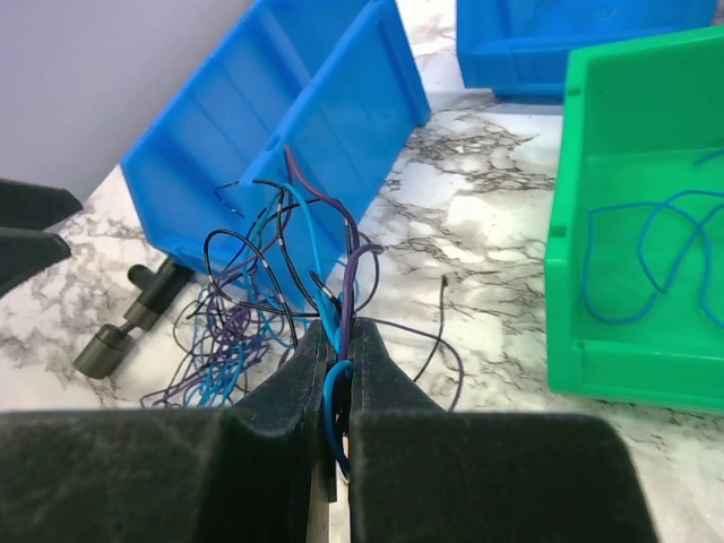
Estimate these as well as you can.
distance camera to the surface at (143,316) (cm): 37.8
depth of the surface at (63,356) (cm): 41.9
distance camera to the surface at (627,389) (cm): 19.2
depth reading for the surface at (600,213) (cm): 27.3
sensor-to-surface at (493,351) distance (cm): 25.9
